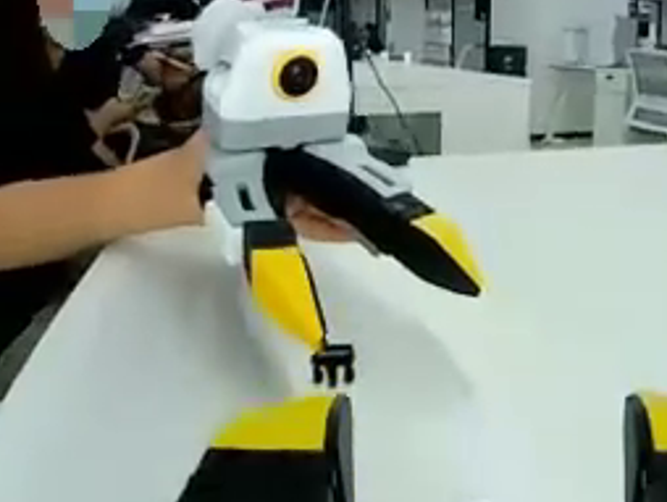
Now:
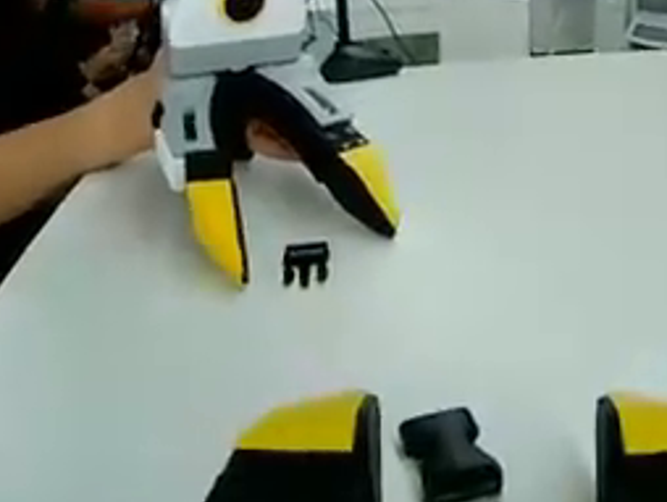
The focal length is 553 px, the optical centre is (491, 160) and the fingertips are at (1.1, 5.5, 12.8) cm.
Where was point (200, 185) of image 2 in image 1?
[267, 253]
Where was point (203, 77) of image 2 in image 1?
[253, 153]
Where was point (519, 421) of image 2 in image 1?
out of view
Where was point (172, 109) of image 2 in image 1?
[223, 182]
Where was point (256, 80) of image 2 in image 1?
[304, 157]
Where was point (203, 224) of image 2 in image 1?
[268, 295]
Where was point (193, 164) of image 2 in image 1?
[252, 233]
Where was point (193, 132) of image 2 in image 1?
[248, 204]
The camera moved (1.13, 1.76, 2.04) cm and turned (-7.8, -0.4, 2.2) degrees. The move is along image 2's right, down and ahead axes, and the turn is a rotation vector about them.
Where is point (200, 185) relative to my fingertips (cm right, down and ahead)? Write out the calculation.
Same point in image 1: (267, 253)
Lens distortion: too large to triangulate
Estimated depth ≈ 21.5 cm
Right of the camera ≈ -12.5 cm
Down from the camera ≈ 1.1 cm
From the fingertips = (right, down, depth) - fingertips = (-12.5, 1.1, 21.5) - (1.1, 5.5, 12.8) = (-13.6, -4.4, 8.7) cm
Would the fingertips close on that exact spot? no
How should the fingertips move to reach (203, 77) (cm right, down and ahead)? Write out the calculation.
Same point in image 1: (253, 153)
Lens distortion: too large to triangulate
Estimated depth ≈ 26.1 cm
Right of the camera ≈ -15.2 cm
Down from the camera ≈ -4.4 cm
From the fingertips = (right, down, depth) - fingertips = (-15.2, -4.4, 26.1) - (1.1, 5.5, 12.8) = (-16.3, -9.9, 13.3) cm
Would the fingertips close on that exact spot? no
